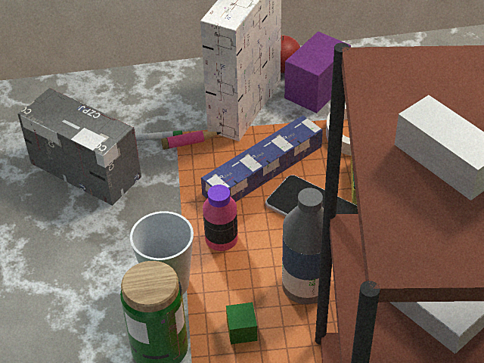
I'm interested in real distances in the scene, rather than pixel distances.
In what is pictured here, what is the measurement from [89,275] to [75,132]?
206 millimetres

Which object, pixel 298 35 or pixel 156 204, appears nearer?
pixel 156 204

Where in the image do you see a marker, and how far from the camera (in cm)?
[187, 139], 140.7 cm

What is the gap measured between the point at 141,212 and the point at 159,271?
0.265 metres

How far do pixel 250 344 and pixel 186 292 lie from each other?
12.0cm

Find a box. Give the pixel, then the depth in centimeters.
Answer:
[311,72], 141.3 centimeters

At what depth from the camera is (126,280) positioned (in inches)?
41.90

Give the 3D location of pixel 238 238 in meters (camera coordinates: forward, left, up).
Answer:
(1.288, 0.005, -0.081)

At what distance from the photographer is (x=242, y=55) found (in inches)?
51.96

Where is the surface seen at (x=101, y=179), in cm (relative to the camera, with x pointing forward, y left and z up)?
(130.4, 20.1, 0.3)

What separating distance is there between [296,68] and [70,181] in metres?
0.391

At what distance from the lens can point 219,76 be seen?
1.343 m

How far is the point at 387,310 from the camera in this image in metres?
0.902

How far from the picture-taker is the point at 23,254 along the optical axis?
127.7 centimetres

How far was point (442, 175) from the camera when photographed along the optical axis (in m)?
0.706

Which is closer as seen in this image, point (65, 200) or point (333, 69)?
point (333, 69)

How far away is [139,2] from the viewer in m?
1.657

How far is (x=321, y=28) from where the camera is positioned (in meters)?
1.765
